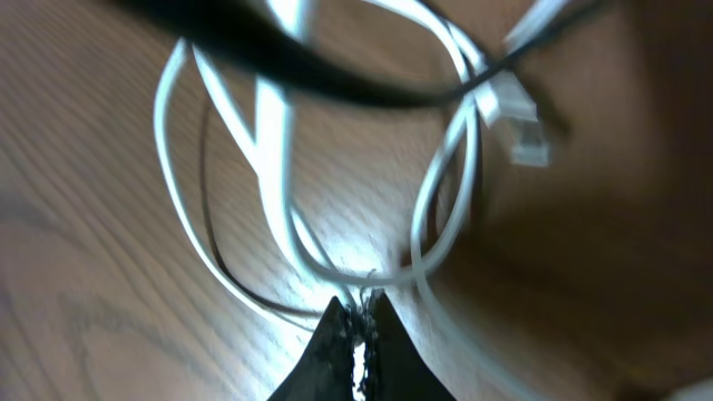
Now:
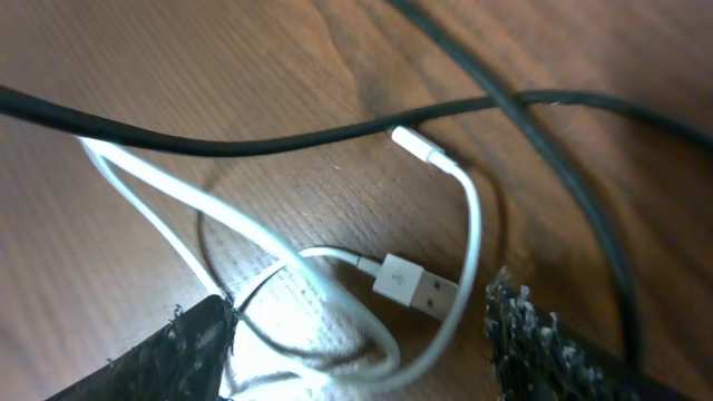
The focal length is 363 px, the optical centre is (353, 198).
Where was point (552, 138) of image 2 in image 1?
out of view
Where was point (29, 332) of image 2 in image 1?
[188, 341]
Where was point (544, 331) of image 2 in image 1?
on the gripper
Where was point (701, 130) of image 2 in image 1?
out of view
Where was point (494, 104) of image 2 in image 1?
out of view
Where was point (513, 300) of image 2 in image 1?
on the gripper
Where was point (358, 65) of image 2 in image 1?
out of view
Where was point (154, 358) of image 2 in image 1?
on the gripper
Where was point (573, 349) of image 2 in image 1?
on the gripper
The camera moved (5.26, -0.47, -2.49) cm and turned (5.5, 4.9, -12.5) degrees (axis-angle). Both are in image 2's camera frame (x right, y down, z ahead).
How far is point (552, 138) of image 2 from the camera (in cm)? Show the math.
Same point in image 1: out of view, so can't triangulate
Depth by eye: about 12.3 cm
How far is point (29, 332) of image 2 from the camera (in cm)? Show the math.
Same point in image 1: (188, 341)
Lens distortion: small
With the camera's turn undone = (188, 341) rotated by (-5.5, -4.9, 12.5) degrees = (107, 344)
Shift in x = 107 - 29 = 78 px
Pixels from centre = 107 - 353 = -246 px
Depth = (focal length * move right - pixels from centre * move ahead) / shift = (363 * 5.26 - (-246) * (-2.49)) / 78 = (1909.38 - 612.54) / 78 = 1296.84 / 78 = 16.6 cm
